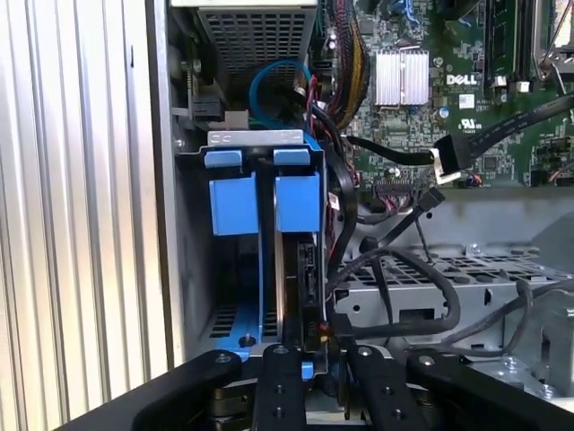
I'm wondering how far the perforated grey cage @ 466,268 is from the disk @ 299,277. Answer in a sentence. The distance is about 16.7cm.
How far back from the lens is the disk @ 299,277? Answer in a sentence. It's roughly 17.5cm from the lens.
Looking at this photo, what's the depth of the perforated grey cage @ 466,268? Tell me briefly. Approximately 27.4cm.
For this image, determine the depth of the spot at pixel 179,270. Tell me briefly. 15.9cm or so.
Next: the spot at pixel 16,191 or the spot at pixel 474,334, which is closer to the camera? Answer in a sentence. The spot at pixel 474,334 is the nearer one.
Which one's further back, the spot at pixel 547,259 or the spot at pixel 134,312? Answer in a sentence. The more distant is the spot at pixel 134,312.
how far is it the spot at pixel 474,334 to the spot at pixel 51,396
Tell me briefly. Looks like 36.6cm.
